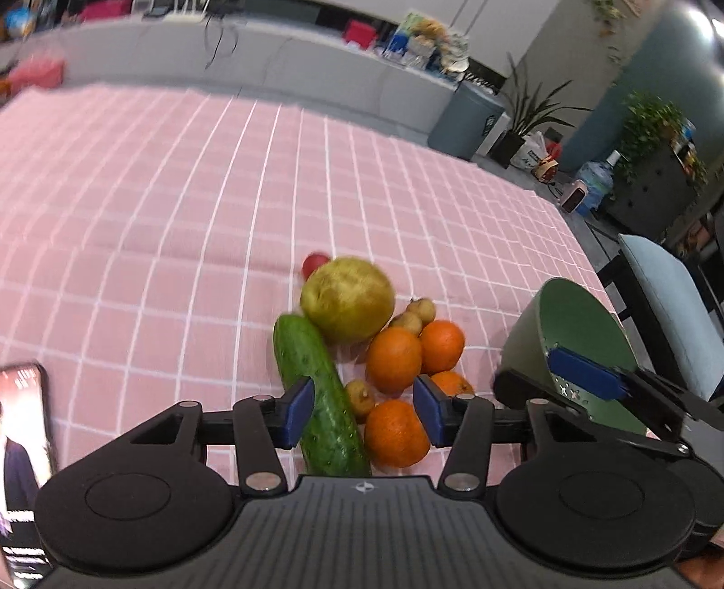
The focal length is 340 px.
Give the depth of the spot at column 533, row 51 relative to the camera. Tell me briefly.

1.418 m or so.

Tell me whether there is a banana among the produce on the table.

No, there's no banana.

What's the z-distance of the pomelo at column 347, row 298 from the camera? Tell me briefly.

Around 0.211 m.

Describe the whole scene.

A black gripper with blue pads reaches over a table covered by a pink cloth with white grid lines. A group of produce sits on the cloth, including orange citrus fruits, a large yellow-green fruit, a cucumber and some small brown fruits, with a green container lying to the right. Potted plants, a grey bin, a water bottle and a chair with a light blue seat are visible in the background.

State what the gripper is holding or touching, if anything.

The gripper doesn't appear to be holding anything; its open fingers are in front of some fruit and a cucumber.

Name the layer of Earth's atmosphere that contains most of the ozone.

The stratosphere.

